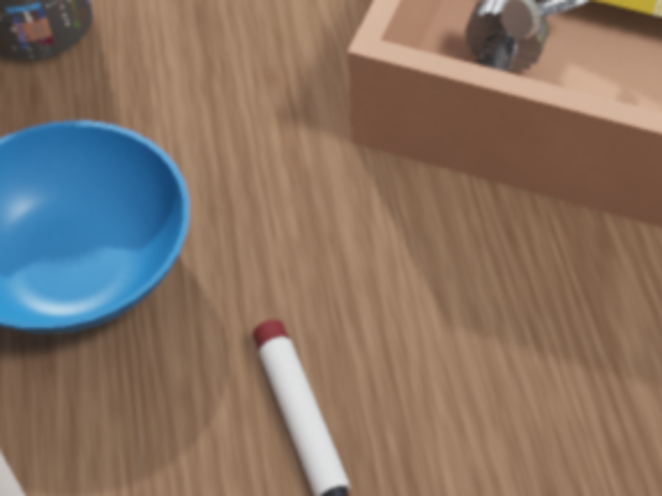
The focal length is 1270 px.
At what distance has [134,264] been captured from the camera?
696 mm

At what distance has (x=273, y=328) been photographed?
0.653 meters

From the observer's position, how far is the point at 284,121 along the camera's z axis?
75.7 cm

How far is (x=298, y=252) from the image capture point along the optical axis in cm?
70.1

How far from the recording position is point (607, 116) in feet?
2.137

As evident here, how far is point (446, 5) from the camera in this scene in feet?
2.642

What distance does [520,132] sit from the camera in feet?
2.244

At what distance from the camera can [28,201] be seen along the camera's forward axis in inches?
28.22
